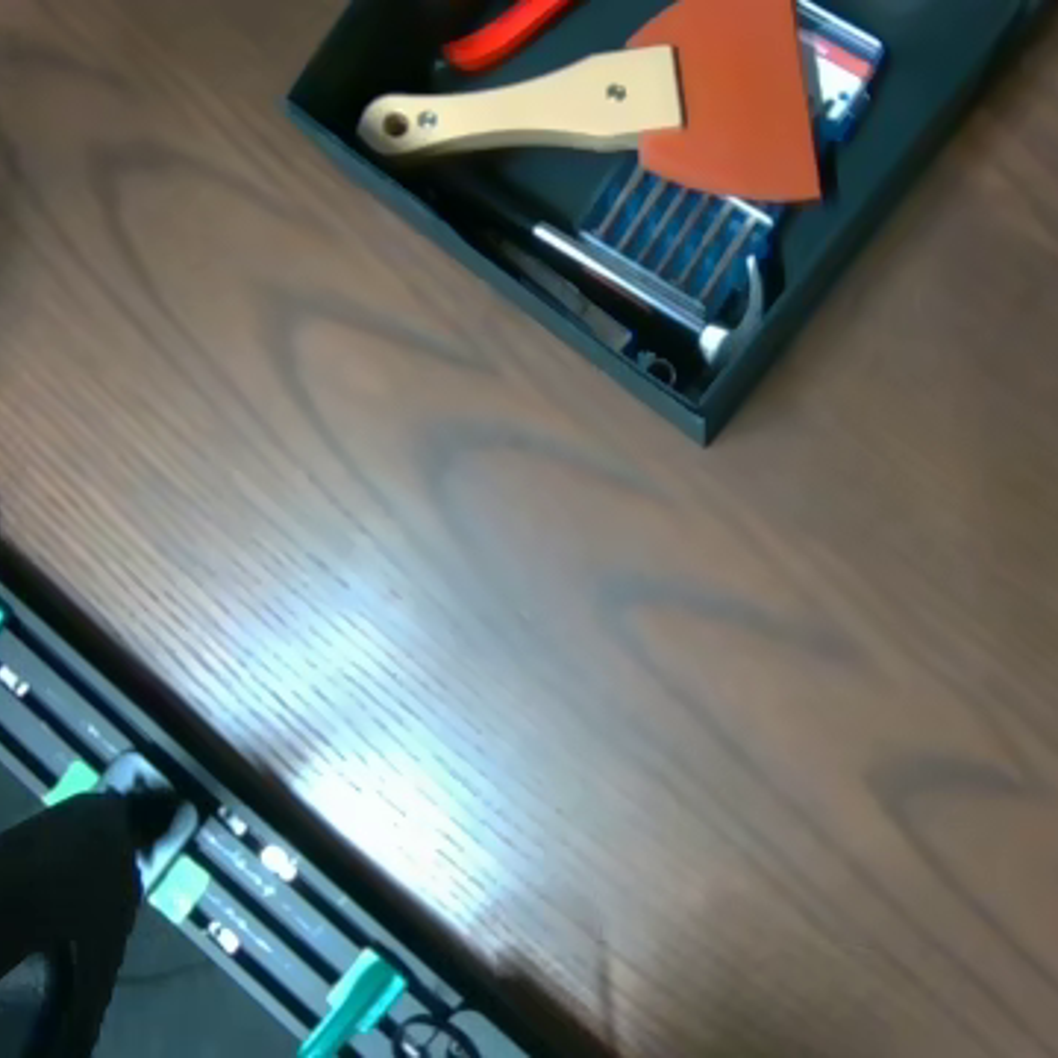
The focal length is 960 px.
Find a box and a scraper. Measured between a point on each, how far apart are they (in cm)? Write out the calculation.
Box: pixel (477, 195), depth ≈ 39.9 cm
Scraper: pixel (692, 101), depth ≈ 37.7 cm
Offset across the image ≈ 9.2 cm
Depth offset = 39.9 - 37.7 = 2.2 cm
Distance = √(offset across the image² + depth offset²) = √(9.2² + 2.2²) = 9.5 cm
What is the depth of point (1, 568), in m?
0.439
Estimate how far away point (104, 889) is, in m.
0.091
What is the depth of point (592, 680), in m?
0.404
